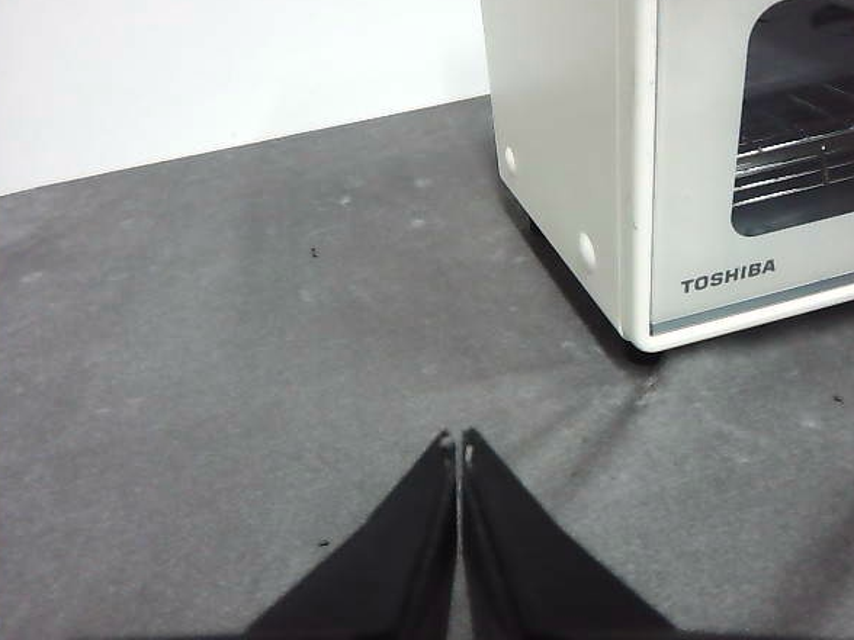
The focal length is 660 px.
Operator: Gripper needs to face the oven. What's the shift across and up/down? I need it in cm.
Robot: 8.4 cm to the right and 5.4 cm up
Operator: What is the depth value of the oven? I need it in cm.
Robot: 22.7 cm
